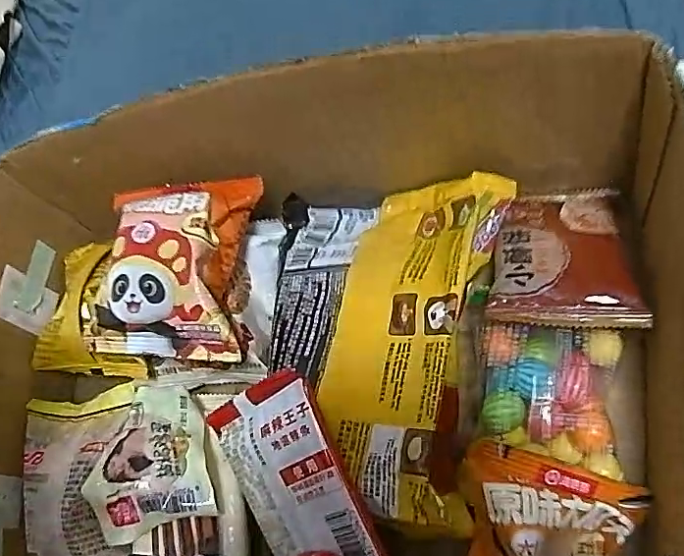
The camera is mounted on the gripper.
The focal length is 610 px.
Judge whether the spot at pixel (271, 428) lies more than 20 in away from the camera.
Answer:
No
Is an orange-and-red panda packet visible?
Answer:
Yes
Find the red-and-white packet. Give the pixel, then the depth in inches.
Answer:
(308, 503), 9.2 in
